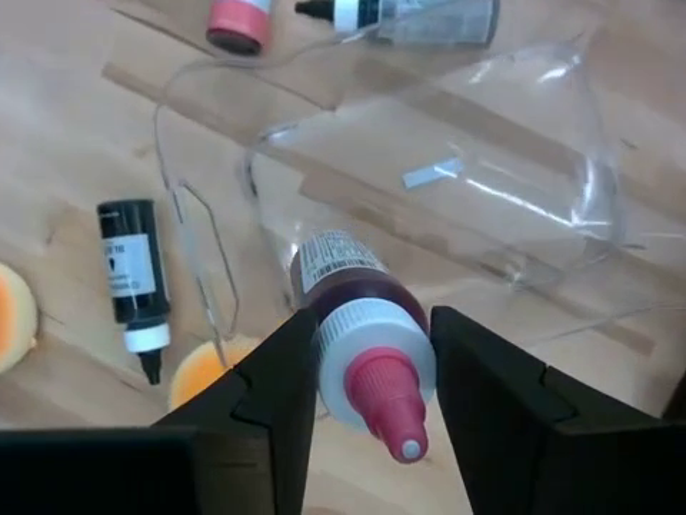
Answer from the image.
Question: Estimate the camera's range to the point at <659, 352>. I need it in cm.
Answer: approx. 30.7 centimetres

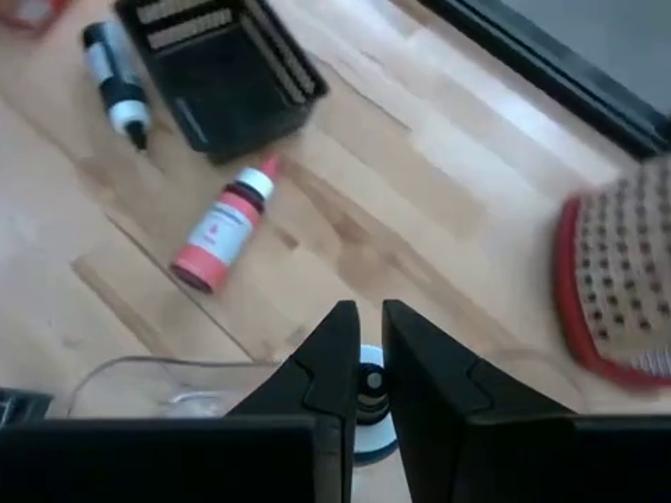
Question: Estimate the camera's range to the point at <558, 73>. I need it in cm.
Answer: approx. 42.5 centimetres

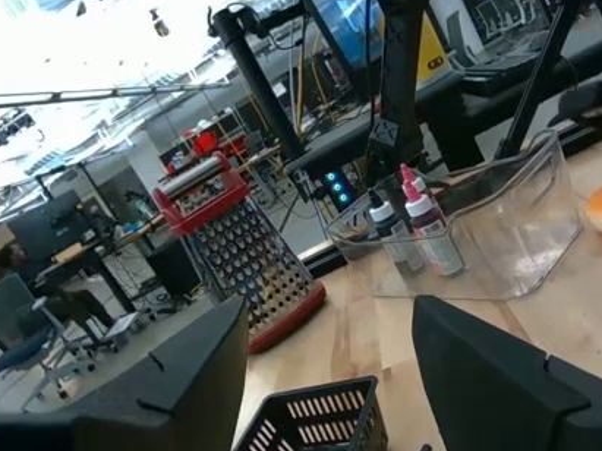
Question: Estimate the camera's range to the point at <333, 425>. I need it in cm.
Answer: approx. 38.4 centimetres

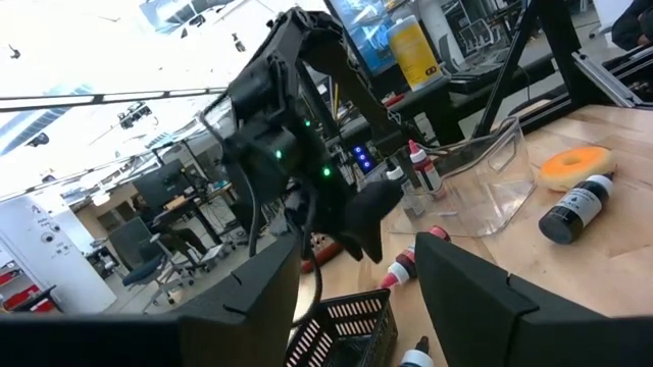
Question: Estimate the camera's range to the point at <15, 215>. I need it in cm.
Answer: approx. 383.2 centimetres

